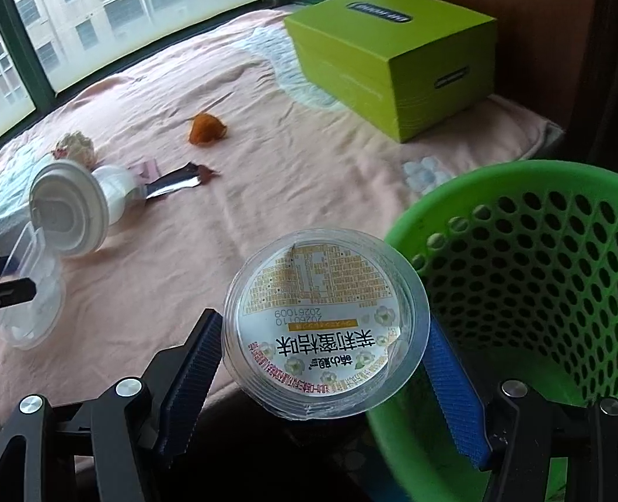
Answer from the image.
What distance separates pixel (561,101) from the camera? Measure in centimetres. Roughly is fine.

Roughly 27 centimetres from the viewpoint.

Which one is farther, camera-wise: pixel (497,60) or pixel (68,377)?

Pixel (497,60), by depth.

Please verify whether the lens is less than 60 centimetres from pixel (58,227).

Yes.

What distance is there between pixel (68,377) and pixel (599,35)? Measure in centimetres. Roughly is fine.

Roughly 53 centimetres.

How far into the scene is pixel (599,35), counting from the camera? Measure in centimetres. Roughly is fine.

Depth: 20 centimetres.

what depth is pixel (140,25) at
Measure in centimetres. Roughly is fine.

Roughly 64 centimetres.

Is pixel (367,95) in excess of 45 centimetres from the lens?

No.

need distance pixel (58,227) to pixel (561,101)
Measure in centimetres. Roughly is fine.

50 centimetres

